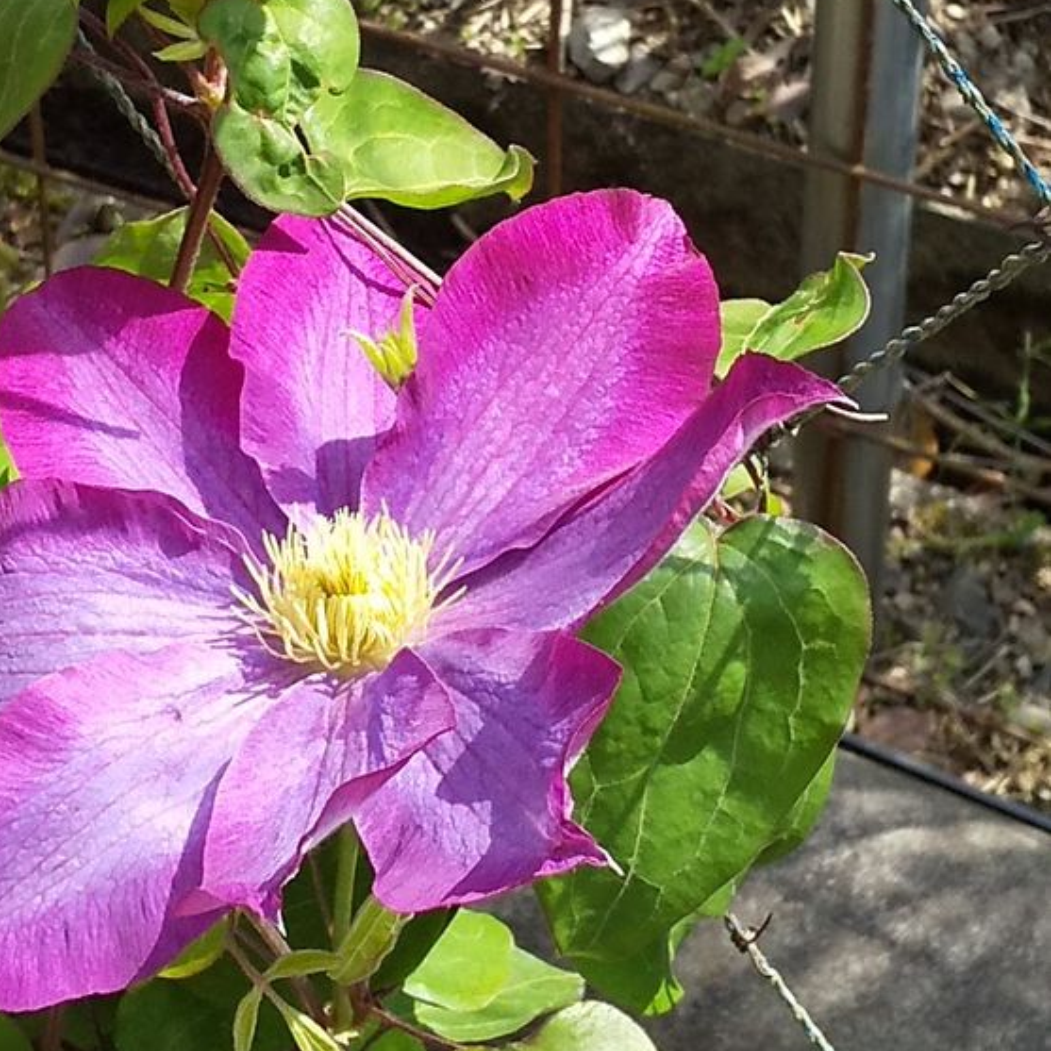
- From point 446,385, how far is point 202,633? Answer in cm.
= 5.5
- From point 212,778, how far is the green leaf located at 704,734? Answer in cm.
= 8.4
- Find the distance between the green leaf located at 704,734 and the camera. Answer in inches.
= 23.7
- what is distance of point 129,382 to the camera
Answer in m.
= 0.612
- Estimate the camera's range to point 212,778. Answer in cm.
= 56.6
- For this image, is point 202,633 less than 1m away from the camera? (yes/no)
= Yes
